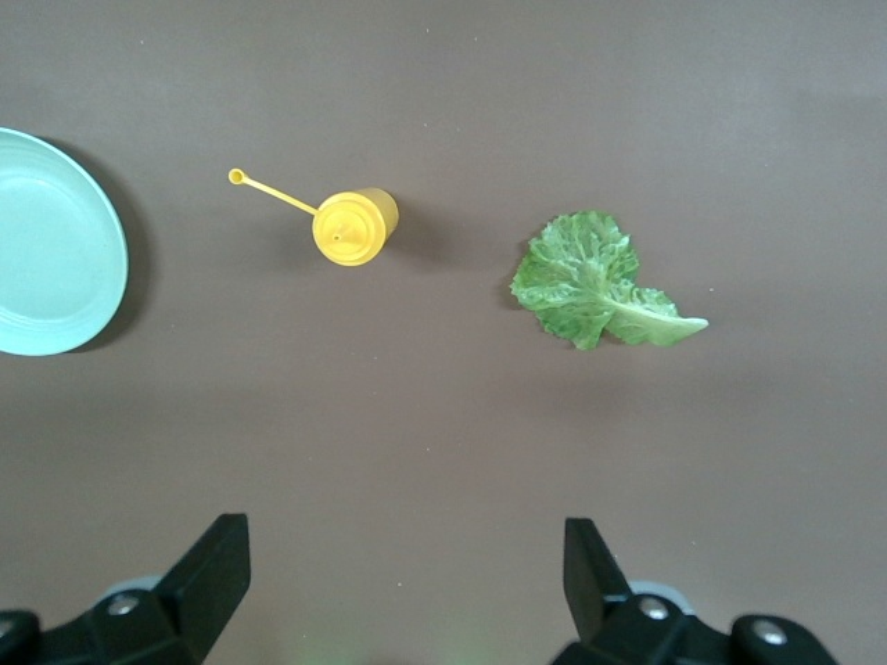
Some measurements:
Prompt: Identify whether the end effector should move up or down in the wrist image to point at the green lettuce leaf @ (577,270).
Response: up

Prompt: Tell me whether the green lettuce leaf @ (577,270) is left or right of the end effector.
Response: right

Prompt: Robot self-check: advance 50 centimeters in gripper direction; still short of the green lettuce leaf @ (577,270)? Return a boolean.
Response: false

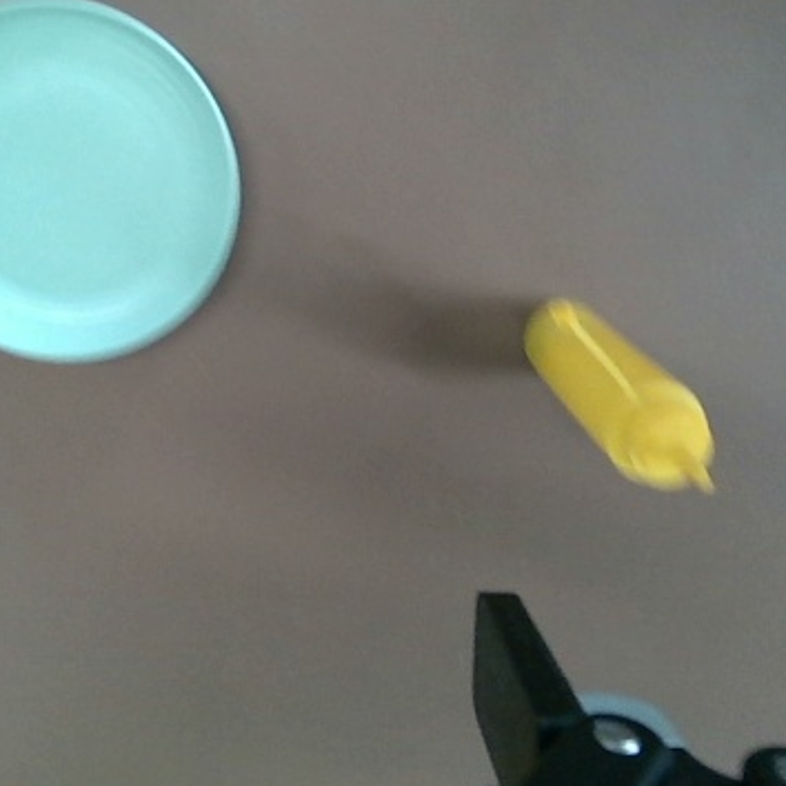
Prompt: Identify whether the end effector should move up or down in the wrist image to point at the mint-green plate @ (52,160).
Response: up

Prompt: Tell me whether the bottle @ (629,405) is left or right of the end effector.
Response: right

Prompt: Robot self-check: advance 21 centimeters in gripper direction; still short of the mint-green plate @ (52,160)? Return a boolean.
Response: true

